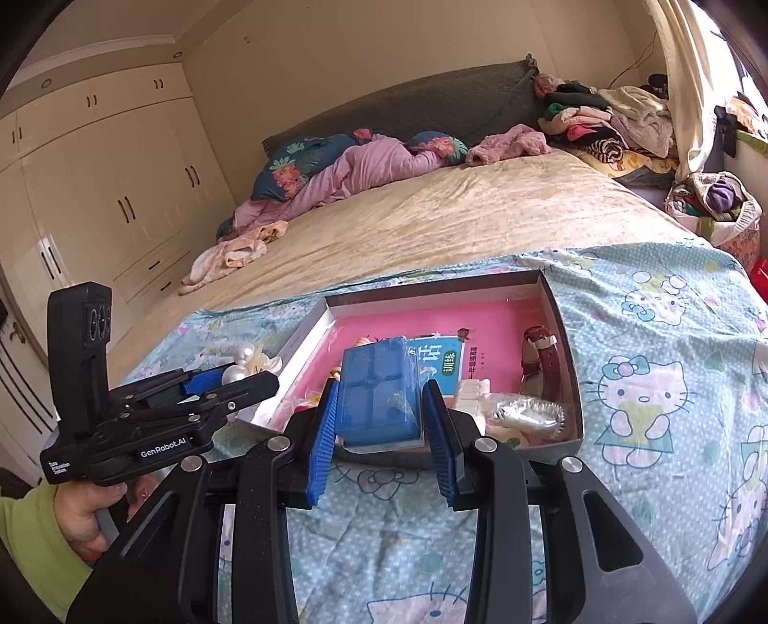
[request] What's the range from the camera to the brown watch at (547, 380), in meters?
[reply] 0.176
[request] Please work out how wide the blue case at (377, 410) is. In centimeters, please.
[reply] 3.1
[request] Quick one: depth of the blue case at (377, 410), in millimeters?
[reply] 104
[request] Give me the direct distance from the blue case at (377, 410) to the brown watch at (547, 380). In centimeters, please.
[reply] 13.6
